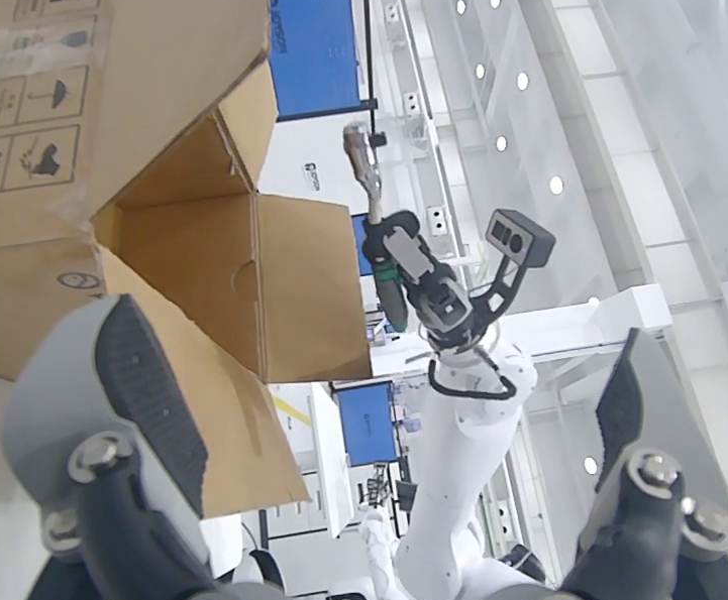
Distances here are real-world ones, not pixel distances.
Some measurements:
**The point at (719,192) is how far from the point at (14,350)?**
Around 5.57 meters.

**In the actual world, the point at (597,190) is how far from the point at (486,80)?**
Around 2.50 meters.

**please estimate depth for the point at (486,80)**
Around 6.75 meters.

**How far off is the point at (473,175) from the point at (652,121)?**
Around 2.49 meters.

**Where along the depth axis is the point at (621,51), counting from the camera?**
Around 5.02 meters.

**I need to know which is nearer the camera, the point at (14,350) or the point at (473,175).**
The point at (14,350).

